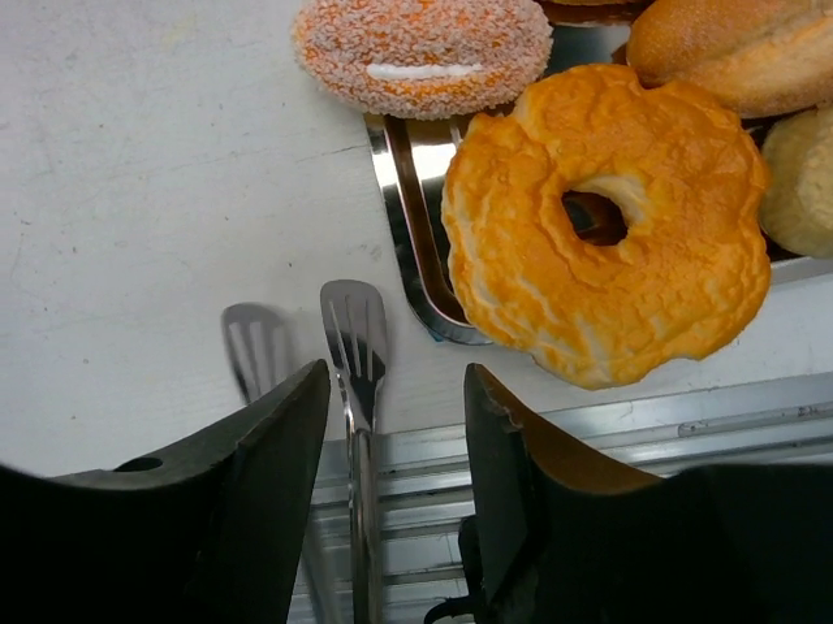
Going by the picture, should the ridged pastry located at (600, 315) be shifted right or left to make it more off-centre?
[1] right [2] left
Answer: [1]
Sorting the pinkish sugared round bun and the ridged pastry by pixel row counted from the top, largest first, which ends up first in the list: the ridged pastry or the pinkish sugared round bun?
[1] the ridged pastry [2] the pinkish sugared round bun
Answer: [1]
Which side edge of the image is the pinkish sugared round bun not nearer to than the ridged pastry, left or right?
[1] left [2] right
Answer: [2]
